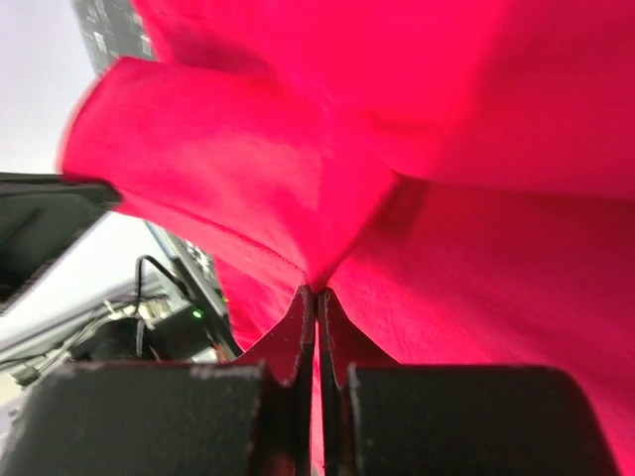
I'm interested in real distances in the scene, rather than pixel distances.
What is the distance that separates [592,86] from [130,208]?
20.7cm

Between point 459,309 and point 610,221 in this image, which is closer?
point 610,221

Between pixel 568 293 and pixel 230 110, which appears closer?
pixel 568 293

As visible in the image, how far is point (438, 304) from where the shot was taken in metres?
0.137

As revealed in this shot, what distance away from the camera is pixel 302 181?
143mm

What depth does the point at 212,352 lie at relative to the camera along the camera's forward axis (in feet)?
1.633

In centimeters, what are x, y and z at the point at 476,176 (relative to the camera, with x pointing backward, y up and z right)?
(-10.0, 1.7, 4.0)

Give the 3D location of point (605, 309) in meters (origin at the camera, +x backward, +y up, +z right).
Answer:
(-0.089, -0.016, 0.066)

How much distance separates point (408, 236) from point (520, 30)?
0.232 ft

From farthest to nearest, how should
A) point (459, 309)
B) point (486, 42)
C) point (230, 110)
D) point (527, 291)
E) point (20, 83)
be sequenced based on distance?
1. point (20, 83)
2. point (230, 110)
3. point (459, 309)
4. point (527, 291)
5. point (486, 42)

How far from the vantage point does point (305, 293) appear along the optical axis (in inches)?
5.20

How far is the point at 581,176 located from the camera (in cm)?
8.1

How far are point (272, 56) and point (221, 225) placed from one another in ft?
0.244

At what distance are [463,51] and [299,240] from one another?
0.083 m

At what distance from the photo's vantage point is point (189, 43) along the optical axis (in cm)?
19.8

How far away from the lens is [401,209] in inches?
5.13

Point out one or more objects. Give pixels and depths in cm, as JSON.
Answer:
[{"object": "cloth", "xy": [298, 169], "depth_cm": 14.3}]

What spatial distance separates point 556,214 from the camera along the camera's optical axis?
90 mm
